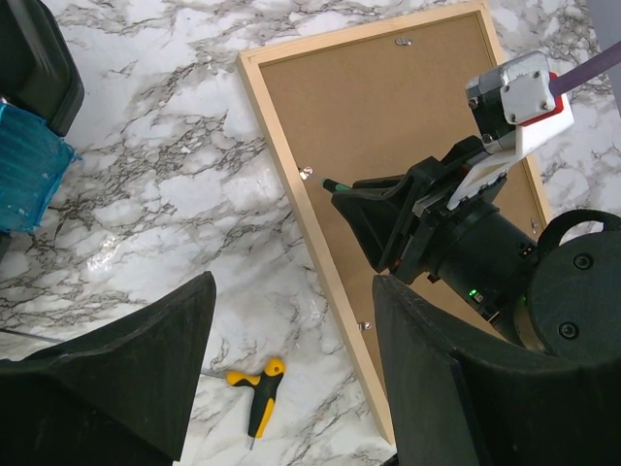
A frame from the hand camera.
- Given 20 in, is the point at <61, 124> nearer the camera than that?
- yes
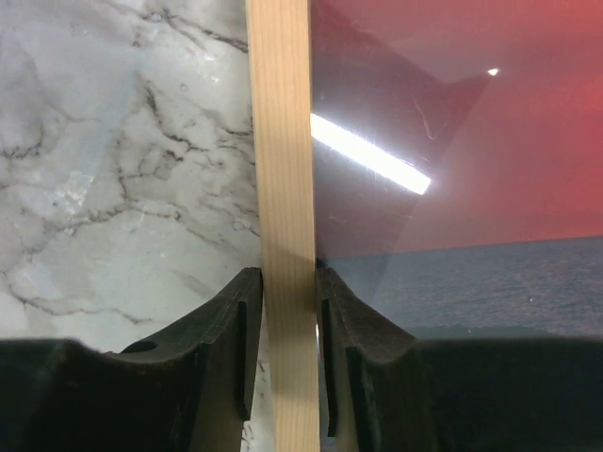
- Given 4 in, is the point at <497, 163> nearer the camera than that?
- no
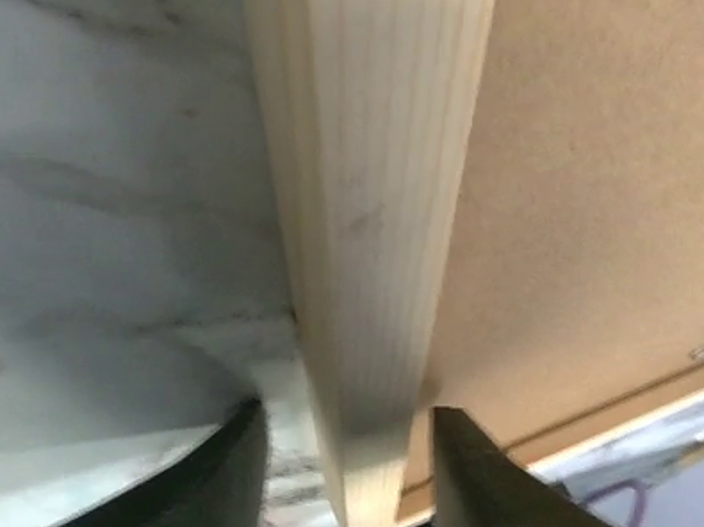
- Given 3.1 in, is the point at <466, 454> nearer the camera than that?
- no
